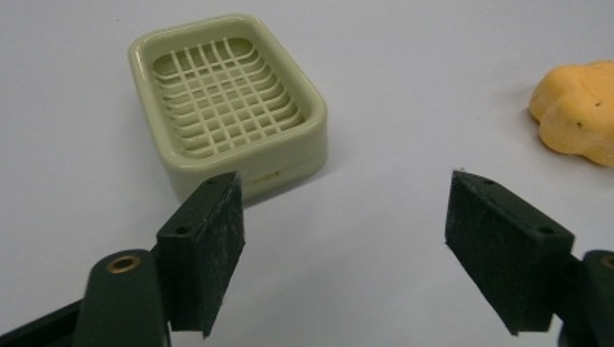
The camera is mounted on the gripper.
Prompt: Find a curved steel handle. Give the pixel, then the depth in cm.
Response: I don't see the curved steel handle anywhere in the frame.

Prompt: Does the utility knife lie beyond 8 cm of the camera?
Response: No utility knife in view, so I can't say.

